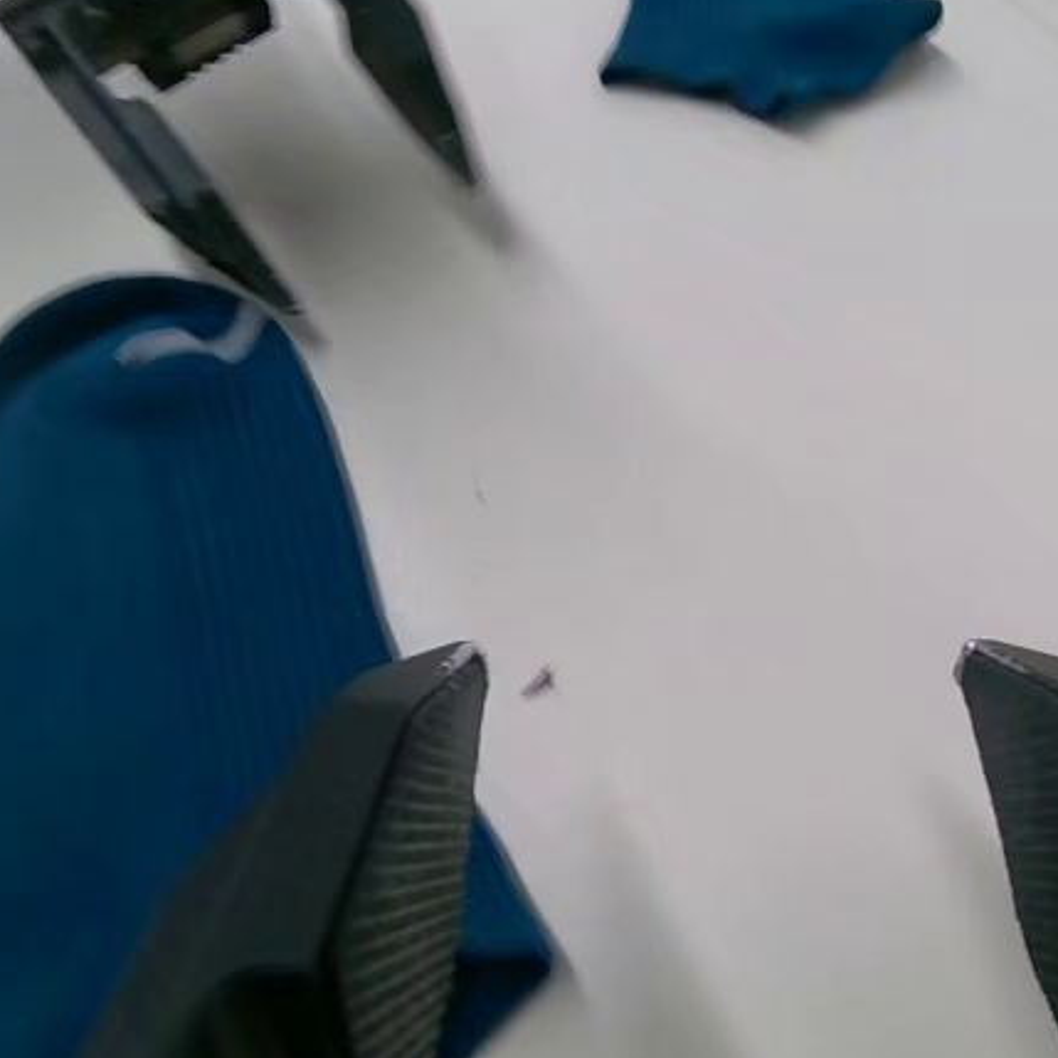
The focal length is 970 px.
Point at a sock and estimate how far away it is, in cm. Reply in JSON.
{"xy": [773, 48], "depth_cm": 29.0}
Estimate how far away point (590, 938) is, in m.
0.152
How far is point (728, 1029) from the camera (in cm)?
14.3
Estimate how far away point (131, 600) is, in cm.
18.5
